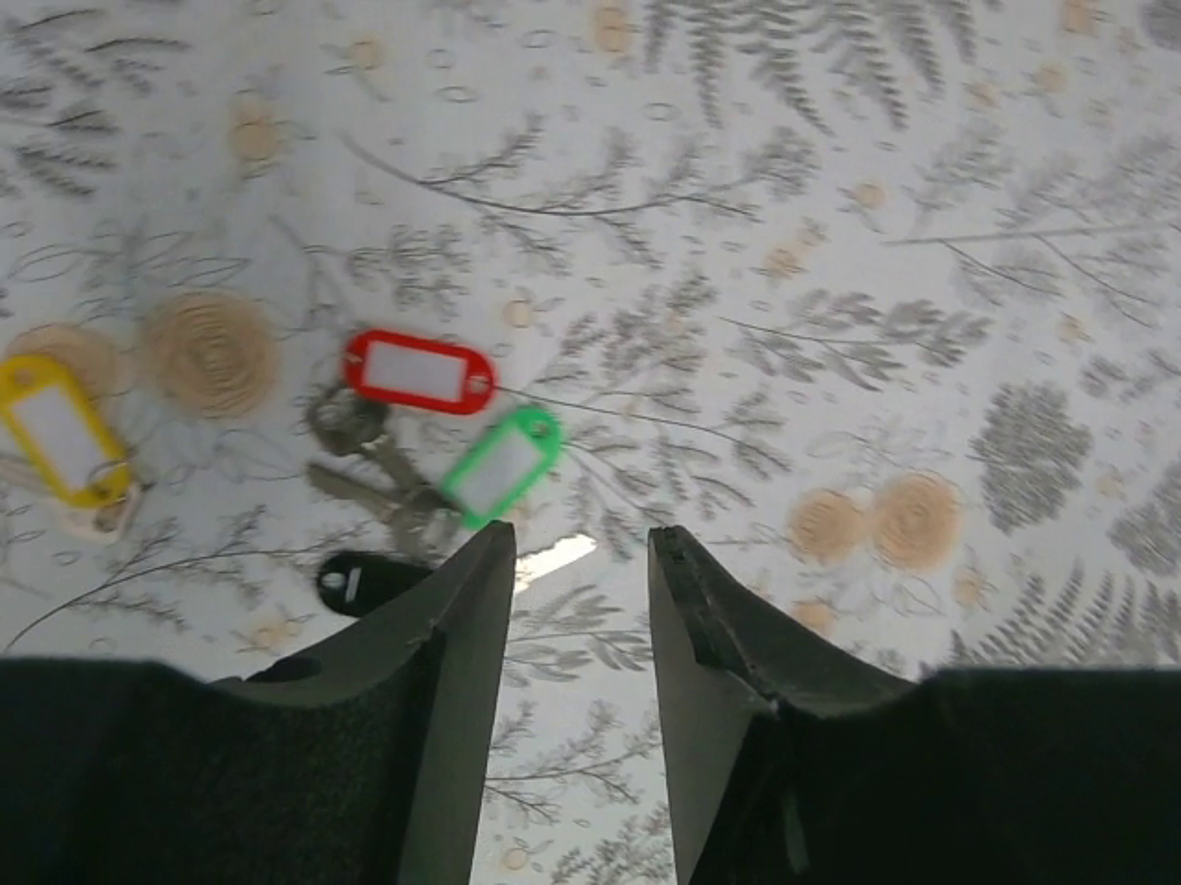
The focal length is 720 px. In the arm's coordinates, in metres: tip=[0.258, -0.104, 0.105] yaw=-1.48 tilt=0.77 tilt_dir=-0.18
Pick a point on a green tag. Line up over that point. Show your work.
Green tag: at (519, 450)
Going straight down, the gripper lands at: (509, 467)
Error right in the image ≈ 0.003 m
Error up in the image ≈ 0.005 m
Image right, in the arm's axes = (cos(yaw), sin(yaw)) = (cos(-1.48), sin(-1.48)) = (0.091, -0.996)
Image up, in the arm's axes = (-sin(yaw), cos(yaw)) = (0.996, 0.091)
Move = error right * image right + error up * image up = 0.003 * (0.091, -0.996) + 0.005 * (0.996, 0.091) = (0.005, -0.003) m
New position = tip + move = (0.258, -0.104) + (0.005, -0.003) = (0.263, -0.107) m
Length of the move = sqrt(0.005^2 + (-0.003)^2) = 0.006 m
Lined up before the move (within 0.02 m)? 0.006 < 0.02, so yes
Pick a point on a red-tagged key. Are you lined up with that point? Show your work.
Red-tagged key: at (392, 367)
Going straight down, the gripper lands at: (509, 467)
Error right in the image ≈ -0.037 m
Error up in the image ≈ 0.034 m
Image right, in the arm's axes = (cos(yaw), sin(yaw)) = (cos(-1.48), sin(-1.48)) = (0.091, -0.996)
Image up, in the arm's axes = (-sin(yaw), cos(yaw)) = (0.996, 0.091)
Move = error right * image right + error up * image up = -0.037 * (0.091, -0.996) + 0.034 * (0.996, 0.091) = (0.030, 0.040) m
New position = tip + move = (0.258, -0.104) + (0.030, 0.040) = (0.288, -0.064) m
Length of the move = sqrt(0.030^2 + 0.040^2) = 0.050 m
Lined up (within 0.02 m)? 0.050 >= 0.02, so no
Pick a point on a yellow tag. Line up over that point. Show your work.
Yellow tag: at (47, 410)
Going straight down, the gripper lands at: (509, 467)
Error right in the image ≈ -0.135 m
Error up in the image ≈ 0.021 m
Image right, in the arm's axes = (cos(yaw), sin(yaw)) = (cos(-1.48), sin(-1.48)) = (0.091, -0.996)
Image up, in the arm's axes = (-sin(yaw), cos(yaw)) = (0.996, 0.091)
Move = error right * image right + error up * image up = -0.135 * (0.091, -0.996) + 0.021 * (0.996, 0.091) = (0.009, 0.136) m
New position = tip + move = (0.258, -0.104) + (0.009, 0.136) = (0.267, 0.032) m
Length of the move = sqrt(0.009^2 + 0.136^2) = 0.136 m
Lined up before the move (within 0.02 m)? 0.136 >= 0.02, so no
